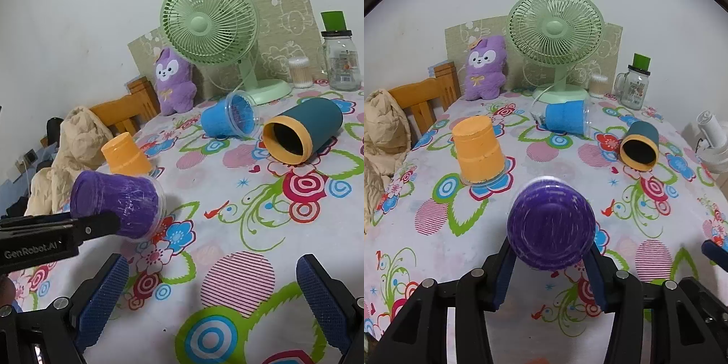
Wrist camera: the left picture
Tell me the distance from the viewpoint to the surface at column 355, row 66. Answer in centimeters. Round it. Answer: 32 cm
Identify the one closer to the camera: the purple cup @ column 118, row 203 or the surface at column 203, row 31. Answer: The purple cup @ column 118, row 203
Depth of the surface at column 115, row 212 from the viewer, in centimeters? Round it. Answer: 19 cm
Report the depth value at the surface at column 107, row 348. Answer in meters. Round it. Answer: 0.15 m
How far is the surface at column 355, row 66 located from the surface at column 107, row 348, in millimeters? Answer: 615 mm
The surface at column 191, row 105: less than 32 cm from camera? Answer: No
